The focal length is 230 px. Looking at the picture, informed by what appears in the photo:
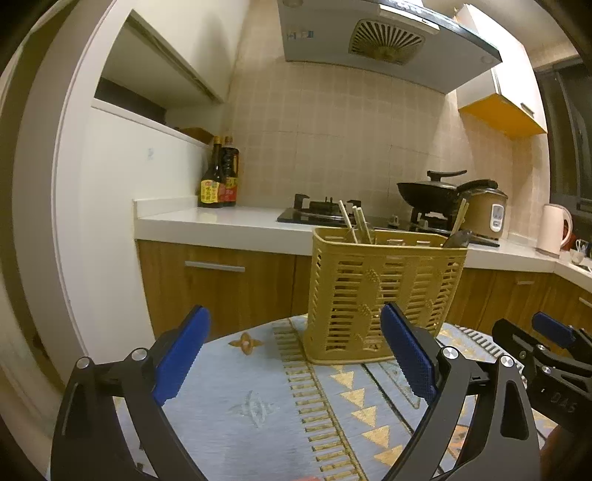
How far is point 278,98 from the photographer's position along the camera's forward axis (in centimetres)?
91.7

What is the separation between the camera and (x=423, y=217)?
76.6cm

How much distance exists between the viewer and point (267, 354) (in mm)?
251

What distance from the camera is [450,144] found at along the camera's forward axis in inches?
36.70

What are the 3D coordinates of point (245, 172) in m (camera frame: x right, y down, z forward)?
(-0.231, -0.340, 1.002)

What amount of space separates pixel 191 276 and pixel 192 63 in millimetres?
710

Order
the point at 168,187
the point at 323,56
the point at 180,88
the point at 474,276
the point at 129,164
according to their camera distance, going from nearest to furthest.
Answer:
the point at 129,164 → the point at 474,276 → the point at 168,187 → the point at 180,88 → the point at 323,56

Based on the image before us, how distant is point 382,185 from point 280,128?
1.794 ft

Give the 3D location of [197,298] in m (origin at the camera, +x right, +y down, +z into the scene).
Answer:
(-0.238, 0.128, 0.505)

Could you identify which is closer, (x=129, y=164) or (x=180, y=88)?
(x=129, y=164)

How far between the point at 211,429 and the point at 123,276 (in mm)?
448

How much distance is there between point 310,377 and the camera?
0.218 meters

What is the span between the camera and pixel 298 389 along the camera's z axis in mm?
200

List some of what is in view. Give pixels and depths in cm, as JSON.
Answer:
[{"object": "yellow slotted utensil basket", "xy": [381, 292], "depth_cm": 21.5}, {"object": "patterned blue cloth", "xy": [258, 403], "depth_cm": 17.8}, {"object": "white kitchen counter", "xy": [222, 222], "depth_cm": 47.7}]

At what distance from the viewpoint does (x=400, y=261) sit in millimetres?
205

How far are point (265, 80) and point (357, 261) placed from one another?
3.590ft

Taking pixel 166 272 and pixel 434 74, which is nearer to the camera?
pixel 166 272

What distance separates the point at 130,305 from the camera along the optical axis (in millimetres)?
447
